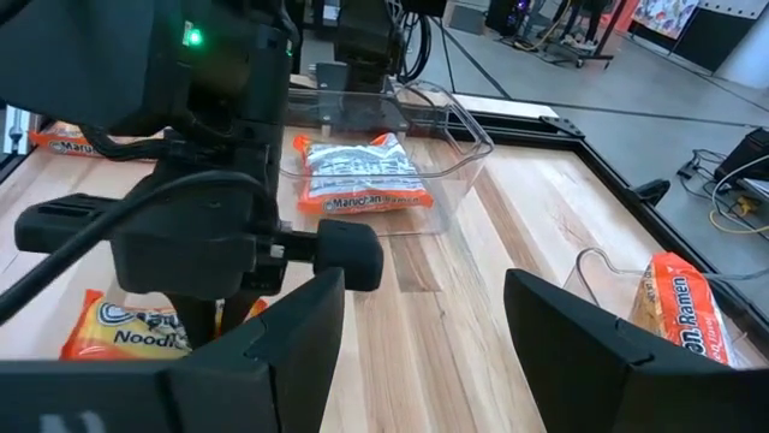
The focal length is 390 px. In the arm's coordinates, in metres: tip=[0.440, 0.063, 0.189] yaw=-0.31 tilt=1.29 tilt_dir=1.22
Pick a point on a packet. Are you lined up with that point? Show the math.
Packet: pixel (364, 181)
Where the gripper would land if lowered vertically: below the image
Gap right in the image ≈ -0.020 m
Gap up in the image ≈ 0.227 m
Image right, in the arm's axes = (cos(yaw), sin(yaw)) = (cos(-0.31), sin(-0.31)) = (0.952, -0.305)
Image up, in the arm's axes = (-sin(yaw), cos(yaw)) = (0.305, 0.952)
Move = gap right · image right + gap up · image up = -0.020 · (0.952, -0.305) + 0.227 · (0.305, 0.952) = (0.050, 0.222) m
New position = tip + move = (0.440, 0.063) + (0.050, 0.222) = (0.490, 0.285) m
Length of the move = √(0.050² + 0.222²) = 0.228 m
Lined up (within 0.02 m)? 0.228 ≥ 0.02, so no
